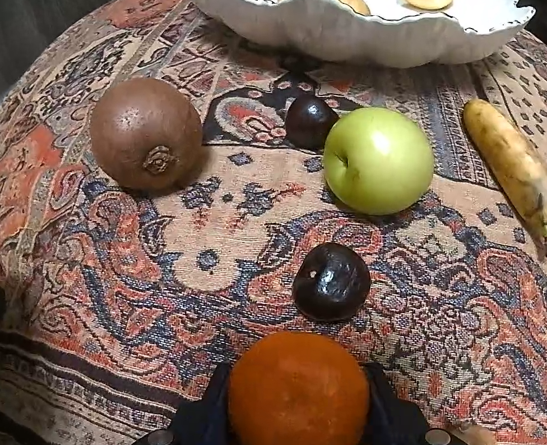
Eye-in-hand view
- the point at (x=321, y=113) observed depth: 6.6 in
- the point at (x=103, y=193) depth from viewpoint: 6.8 in
- depth to the point at (x=165, y=434): 2.8 in
- closer: the point at (x=255, y=50) or the point at (x=11, y=298): the point at (x=11, y=298)
